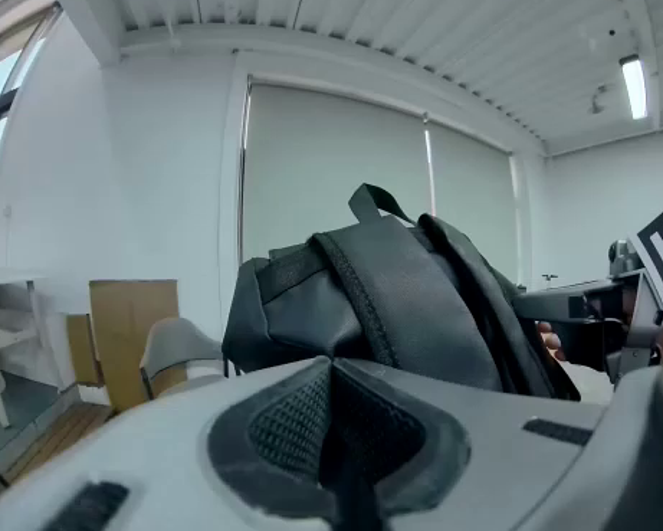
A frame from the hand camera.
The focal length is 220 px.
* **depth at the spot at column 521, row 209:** 7 ft
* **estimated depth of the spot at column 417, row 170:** 6 ft
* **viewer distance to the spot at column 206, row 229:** 4 ft
